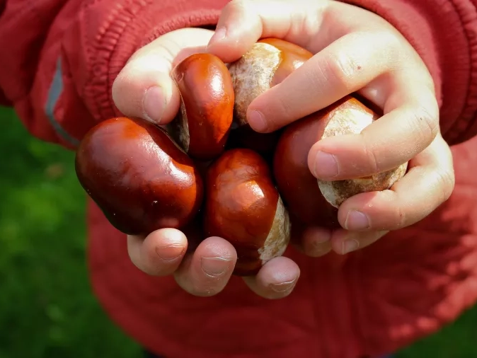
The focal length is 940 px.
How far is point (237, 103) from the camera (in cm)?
23.2
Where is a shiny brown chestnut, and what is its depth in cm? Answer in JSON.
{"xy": [300, 177], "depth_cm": 22.2}
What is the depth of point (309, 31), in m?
0.25
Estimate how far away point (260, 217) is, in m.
0.22
